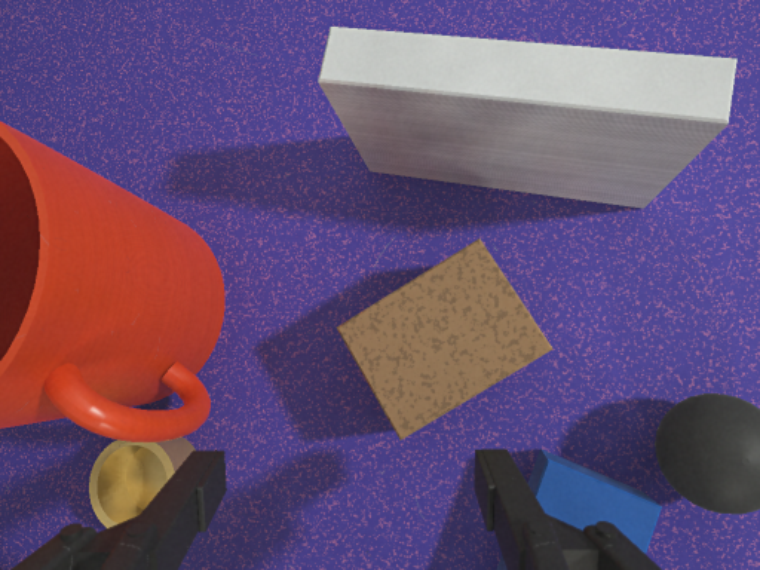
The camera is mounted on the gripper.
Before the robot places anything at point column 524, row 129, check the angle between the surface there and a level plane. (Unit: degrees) 90
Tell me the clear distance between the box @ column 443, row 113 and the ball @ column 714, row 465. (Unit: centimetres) 7.4
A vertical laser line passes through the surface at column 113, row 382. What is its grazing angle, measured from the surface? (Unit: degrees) 2
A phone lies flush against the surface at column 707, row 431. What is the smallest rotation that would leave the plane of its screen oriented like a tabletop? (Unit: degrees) 38
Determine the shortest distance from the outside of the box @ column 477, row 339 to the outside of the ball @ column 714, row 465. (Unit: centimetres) 4.6
